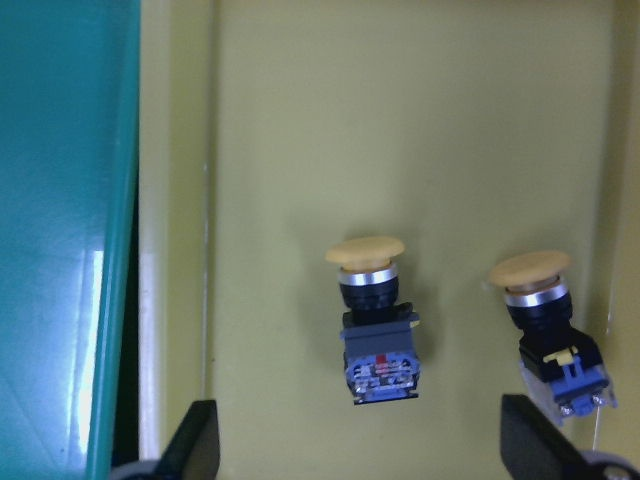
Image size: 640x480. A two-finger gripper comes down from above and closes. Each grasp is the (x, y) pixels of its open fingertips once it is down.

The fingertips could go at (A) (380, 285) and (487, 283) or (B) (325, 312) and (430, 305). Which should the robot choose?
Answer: B

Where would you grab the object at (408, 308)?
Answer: [[320, 320], [434, 304]]

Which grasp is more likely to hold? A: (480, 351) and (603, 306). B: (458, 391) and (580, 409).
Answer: A

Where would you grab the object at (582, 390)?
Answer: [[492, 342], [592, 314]]

